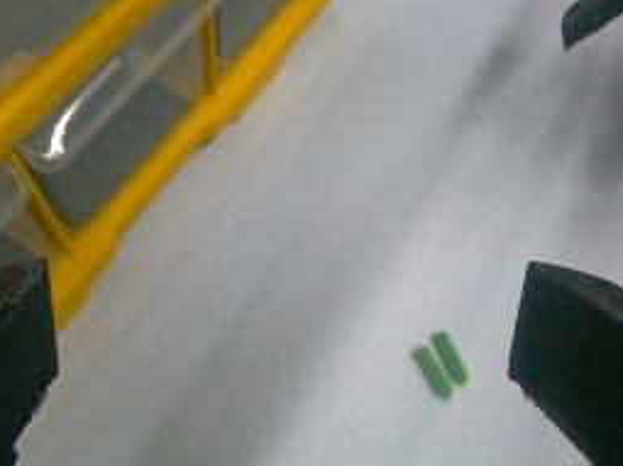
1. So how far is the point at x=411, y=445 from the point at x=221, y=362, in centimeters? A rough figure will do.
About 10 cm.
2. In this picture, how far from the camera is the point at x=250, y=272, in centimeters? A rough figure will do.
About 28 cm.
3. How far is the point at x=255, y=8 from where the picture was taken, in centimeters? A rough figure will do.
About 31 cm.
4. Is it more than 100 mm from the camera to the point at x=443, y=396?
Yes.
